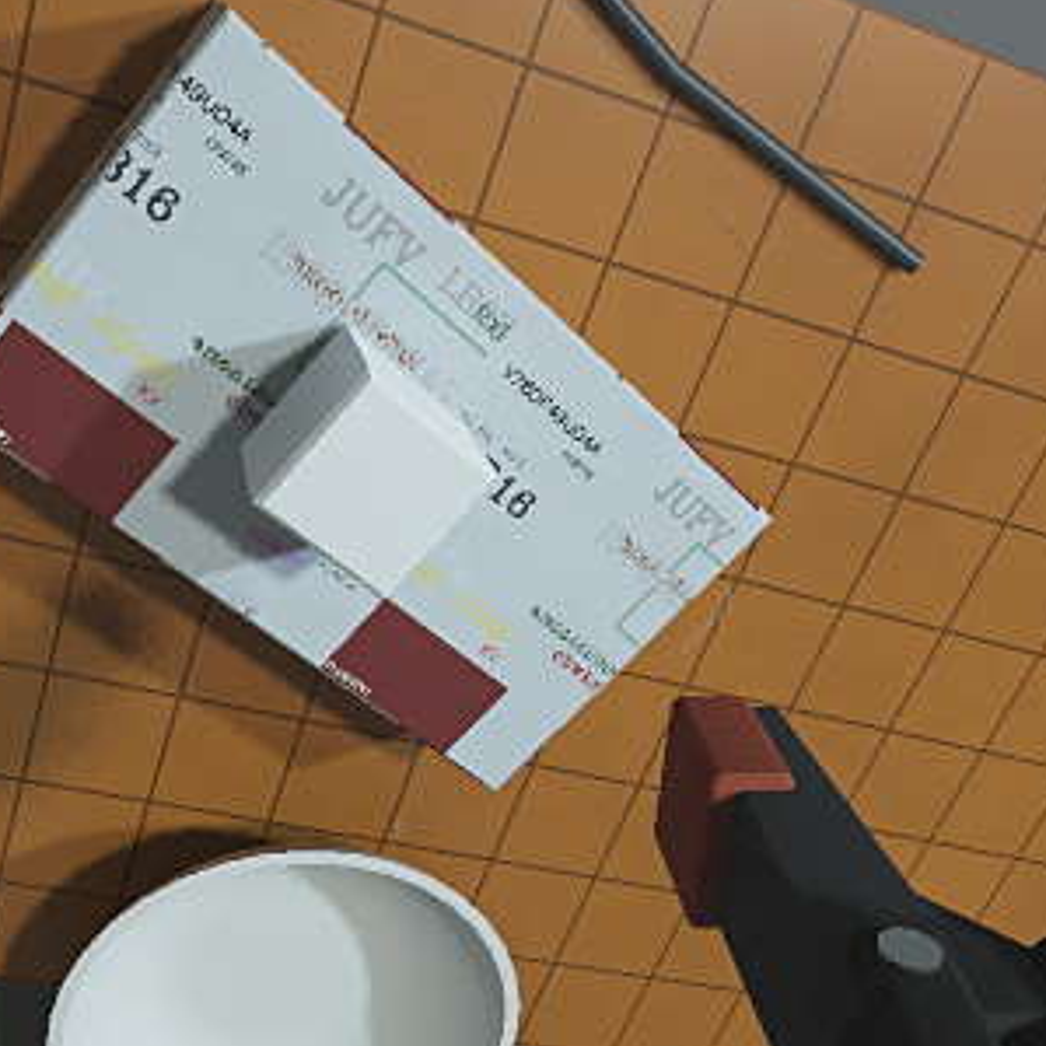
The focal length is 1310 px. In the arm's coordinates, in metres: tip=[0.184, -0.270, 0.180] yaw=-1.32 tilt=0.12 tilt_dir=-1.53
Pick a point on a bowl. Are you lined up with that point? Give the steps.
Bowl: at (281, 1026)
Where the gripper would land: (222, 457)
Gap right in the image ≈ 0.011 m
Gap up in the image ≈ -0.151 m
Image right, in the arm's axes = (cos(yaw), sin(yaw)) = (cos(-1.32), sin(-1.32)) = (0.248, -0.969)
Image up, in the arm's axes = (-sin(yaw), cos(yaw)) = (0.969, 0.248)
Move = gap right × image right + gap up × image up = 0.011 × (0.248, -0.969) + (-0.151) × (0.969, 0.248) = (-0.144, -0.048) m
Goal = tip + move = (0.184, -0.270) + (-0.144, -0.048) = (0.040, -0.318) m
Distance to move = √((-0.144)² + (-0.048)²) = 0.152 m
Lined up (within 0.02 m)? 0.152 ≥ 0.02, so no
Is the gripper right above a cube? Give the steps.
Cube: at (365, 463)
Where the gripper would land: (222, 457)
Gap right in the image ≈ 0.020 m
Gap up in the image ≈ 0.008 m
Image right, in the arm's axes = (cos(yaw), sin(yaw)) = (cos(-1.32), sin(-1.32)) = (0.248, -0.969)
Image up, in the arm's axes = (-sin(yaw), cos(yaw)) = (0.969, 0.248)
Move = gap right × image right + gap up × image up = 0.020 × (0.248, -0.969) + 0.008 × (0.969, 0.248) = (0.013, -0.017) m
Goal = tip + move = (0.184, -0.270) + (0.013, -0.017) = (0.197, -0.287) m
Distance to move = √(0.013² + (-0.017)²) = 0.021 m
Lined up (within 0.02 m)? 0.021 ≥ 0.02, so no
